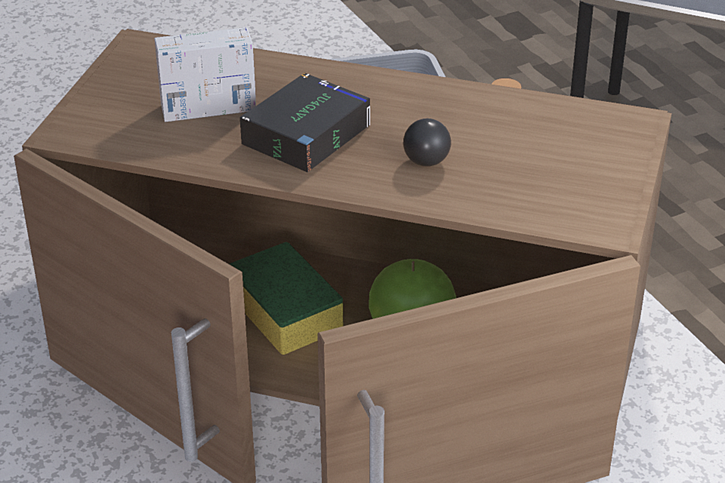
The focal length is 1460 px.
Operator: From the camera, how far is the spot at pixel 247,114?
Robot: 1.22 m
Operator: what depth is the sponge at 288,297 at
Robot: 1.37 m
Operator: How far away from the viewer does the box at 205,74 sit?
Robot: 1.25 m
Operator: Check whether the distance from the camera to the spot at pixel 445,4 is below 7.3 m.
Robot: Yes
